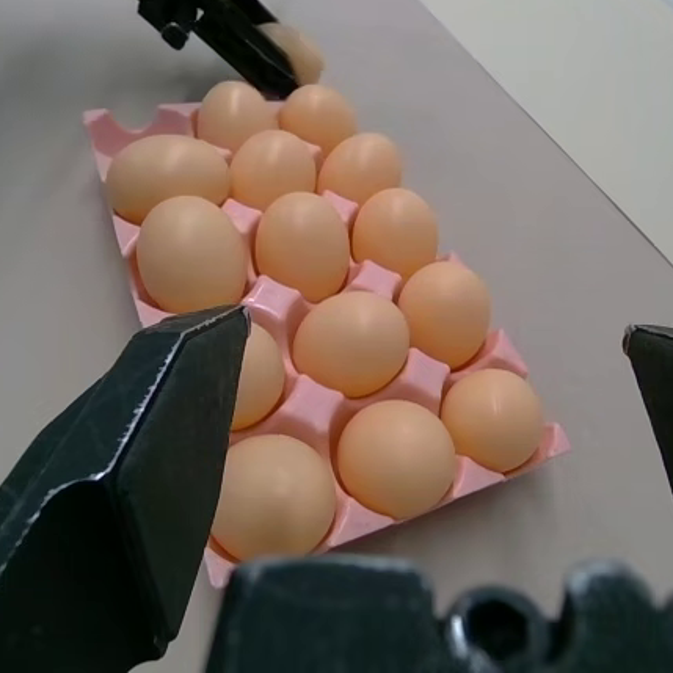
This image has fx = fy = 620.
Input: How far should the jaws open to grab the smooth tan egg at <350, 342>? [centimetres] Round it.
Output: Around 4 cm across.
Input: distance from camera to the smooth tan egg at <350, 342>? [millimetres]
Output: 223 mm from the camera.
